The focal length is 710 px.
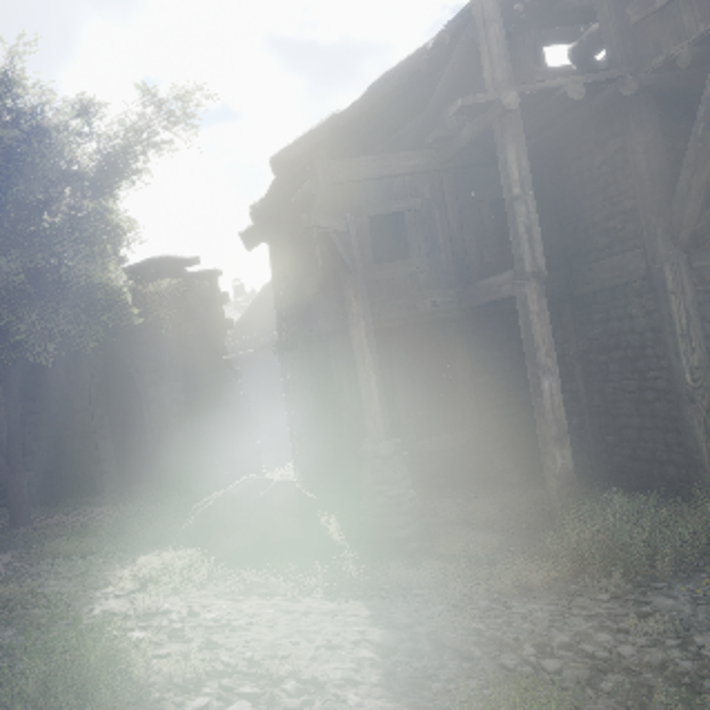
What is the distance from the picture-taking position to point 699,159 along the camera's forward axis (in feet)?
36.4

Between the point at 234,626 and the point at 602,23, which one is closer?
the point at 234,626

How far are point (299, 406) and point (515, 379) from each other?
16.0 feet

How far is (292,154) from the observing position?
43.1 feet

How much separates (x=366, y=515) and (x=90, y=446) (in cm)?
1286

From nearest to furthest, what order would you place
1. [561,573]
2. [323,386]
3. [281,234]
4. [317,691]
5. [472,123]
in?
1. [317,691]
2. [561,573]
3. [472,123]
4. [323,386]
5. [281,234]

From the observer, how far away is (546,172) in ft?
47.5

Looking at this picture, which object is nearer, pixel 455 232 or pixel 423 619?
pixel 423 619

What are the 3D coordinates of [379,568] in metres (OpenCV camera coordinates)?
(0.27, 2.91, 9.83)

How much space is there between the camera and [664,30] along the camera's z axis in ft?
37.4

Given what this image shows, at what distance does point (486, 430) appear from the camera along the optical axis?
16280 millimetres

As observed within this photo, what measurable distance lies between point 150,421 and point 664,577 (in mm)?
14790

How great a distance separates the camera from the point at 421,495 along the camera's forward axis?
1455 centimetres

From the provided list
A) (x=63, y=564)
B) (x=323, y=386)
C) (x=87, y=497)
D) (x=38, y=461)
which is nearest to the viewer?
(x=63, y=564)

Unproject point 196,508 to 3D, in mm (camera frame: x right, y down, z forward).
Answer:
(-2578, 2467, 11167)

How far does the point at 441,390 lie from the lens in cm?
1883

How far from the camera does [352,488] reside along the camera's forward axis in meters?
13.1

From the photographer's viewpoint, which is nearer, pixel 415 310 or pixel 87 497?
pixel 415 310

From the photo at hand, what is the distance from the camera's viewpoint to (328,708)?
5878 millimetres

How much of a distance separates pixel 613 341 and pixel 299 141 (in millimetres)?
6688

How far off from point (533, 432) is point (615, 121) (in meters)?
6.84

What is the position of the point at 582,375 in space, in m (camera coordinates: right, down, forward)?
(4.21, 0.39, 14.39)

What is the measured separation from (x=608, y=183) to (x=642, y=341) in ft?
9.07
